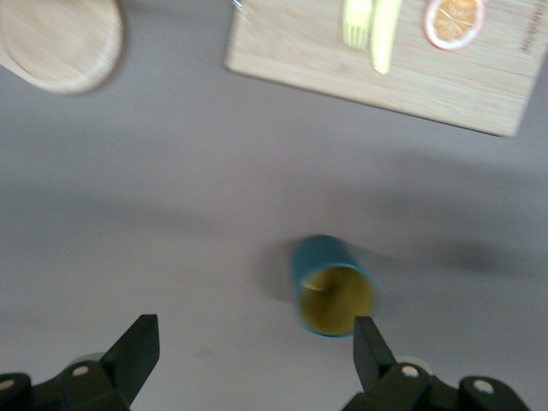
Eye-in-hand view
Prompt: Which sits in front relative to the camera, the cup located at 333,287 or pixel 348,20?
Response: pixel 348,20

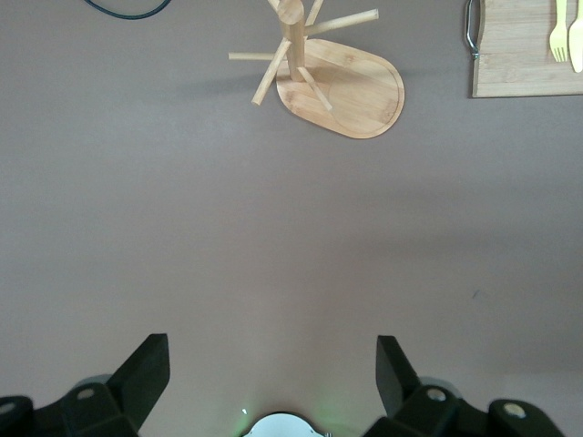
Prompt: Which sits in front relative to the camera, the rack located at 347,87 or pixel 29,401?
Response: pixel 29,401

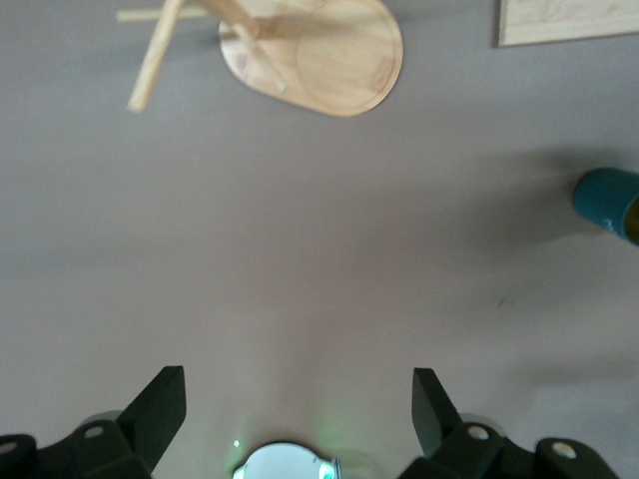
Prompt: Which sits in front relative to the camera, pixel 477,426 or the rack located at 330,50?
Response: pixel 477,426

